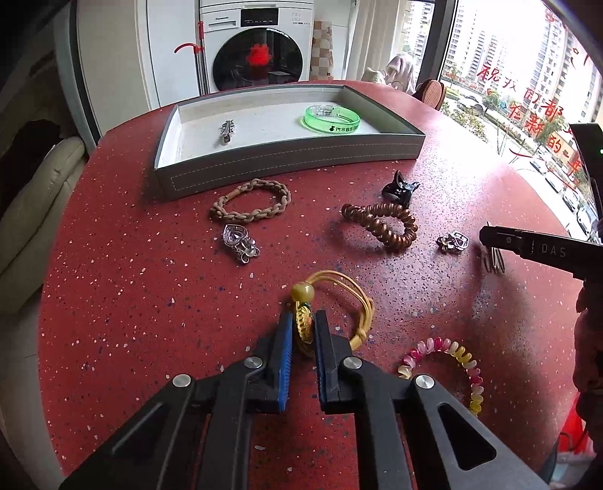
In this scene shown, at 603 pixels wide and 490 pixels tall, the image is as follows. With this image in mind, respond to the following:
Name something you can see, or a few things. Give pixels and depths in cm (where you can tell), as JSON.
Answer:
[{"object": "yellow cord bracelet", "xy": [354, 298]}, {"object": "silver clip", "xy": [226, 132], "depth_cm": 23.5}, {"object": "silver heart pendant", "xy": [236, 239], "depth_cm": 15.6}, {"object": "brown spiral hair tie", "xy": [381, 224]}, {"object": "green bangle", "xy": [332, 119]}, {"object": "grey jewelry tray", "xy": [286, 158], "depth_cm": 19.6}]

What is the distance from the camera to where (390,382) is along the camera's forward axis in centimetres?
7.0

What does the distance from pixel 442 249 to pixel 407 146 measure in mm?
135

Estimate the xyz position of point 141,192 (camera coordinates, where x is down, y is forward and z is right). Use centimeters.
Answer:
(-6.8, 19.3, -16.9)

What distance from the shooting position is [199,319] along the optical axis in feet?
0.421

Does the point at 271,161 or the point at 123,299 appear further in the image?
the point at 271,161

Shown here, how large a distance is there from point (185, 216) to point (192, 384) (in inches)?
5.80

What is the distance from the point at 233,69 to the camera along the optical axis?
0.872m

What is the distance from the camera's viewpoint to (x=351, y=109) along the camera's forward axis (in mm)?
331

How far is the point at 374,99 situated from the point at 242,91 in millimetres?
284

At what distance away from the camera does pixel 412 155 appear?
0.242 meters

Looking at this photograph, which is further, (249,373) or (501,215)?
(501,215)

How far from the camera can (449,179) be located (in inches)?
9.34

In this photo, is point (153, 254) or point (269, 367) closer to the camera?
point (269, 367)

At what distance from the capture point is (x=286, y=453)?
0.088 metres

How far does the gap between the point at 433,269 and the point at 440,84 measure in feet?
3.163

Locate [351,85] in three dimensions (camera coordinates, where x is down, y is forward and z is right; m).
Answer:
(-0.426, 0.452, 0.118)

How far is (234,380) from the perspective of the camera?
6.8 centimetres
